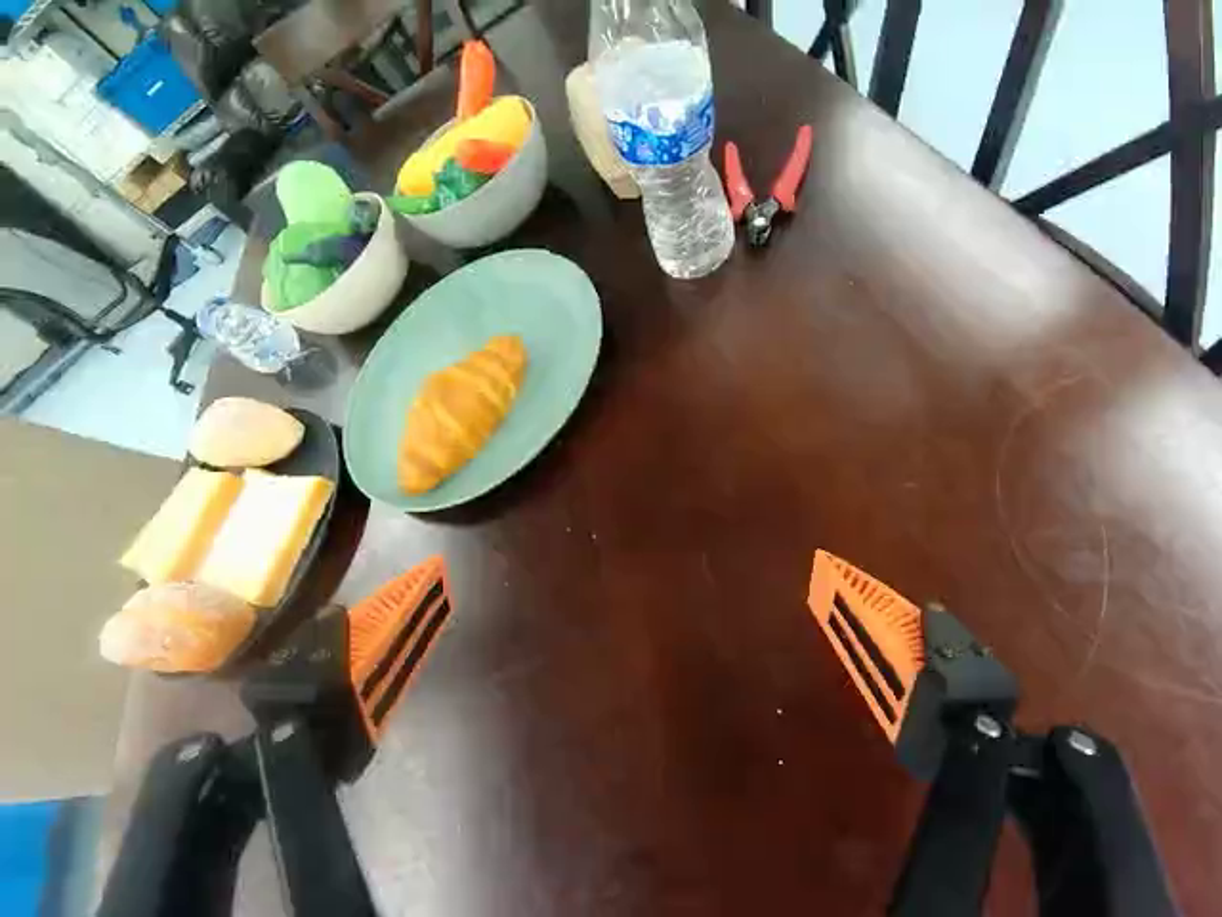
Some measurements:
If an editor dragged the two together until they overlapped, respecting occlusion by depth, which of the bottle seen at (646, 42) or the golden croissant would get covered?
the golden croissant
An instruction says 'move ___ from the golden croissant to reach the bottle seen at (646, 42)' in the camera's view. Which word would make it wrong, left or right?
left
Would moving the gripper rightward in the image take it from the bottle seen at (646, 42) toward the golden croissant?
no
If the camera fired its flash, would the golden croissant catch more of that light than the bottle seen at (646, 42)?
no
